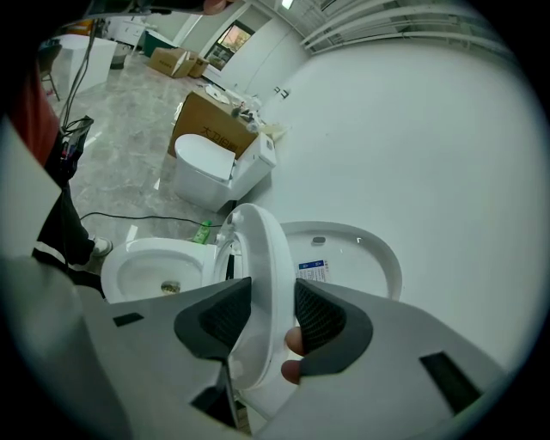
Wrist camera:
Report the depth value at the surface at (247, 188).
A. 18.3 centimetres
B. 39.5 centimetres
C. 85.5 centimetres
C

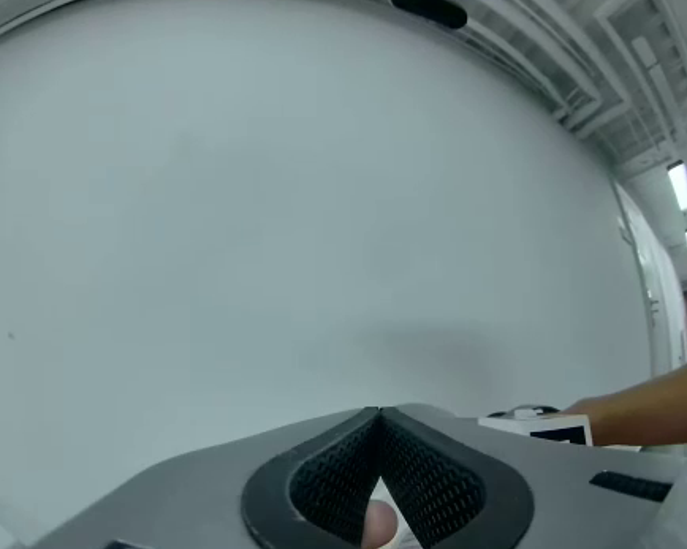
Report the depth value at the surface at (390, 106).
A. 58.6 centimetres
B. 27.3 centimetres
A

